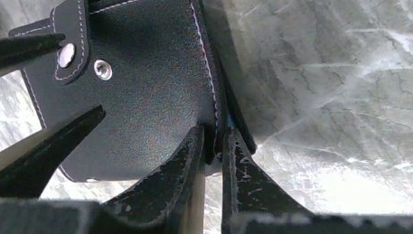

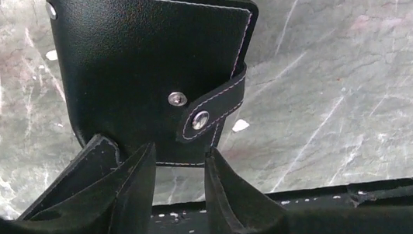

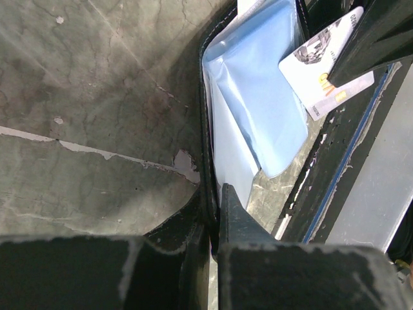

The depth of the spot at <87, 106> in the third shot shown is 12cm.
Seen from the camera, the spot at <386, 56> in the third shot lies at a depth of 17cm.
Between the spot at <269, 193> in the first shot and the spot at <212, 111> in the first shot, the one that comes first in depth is the spot at <269, 193> in the first shot.
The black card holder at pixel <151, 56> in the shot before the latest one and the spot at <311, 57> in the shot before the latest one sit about 8cm from each other.
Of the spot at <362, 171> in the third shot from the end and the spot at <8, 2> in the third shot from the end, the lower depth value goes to the spot at <362, 171> in the third shot from the end.
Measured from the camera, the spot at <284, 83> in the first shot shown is 14cm away.
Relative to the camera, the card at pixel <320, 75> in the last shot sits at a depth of 18cm.
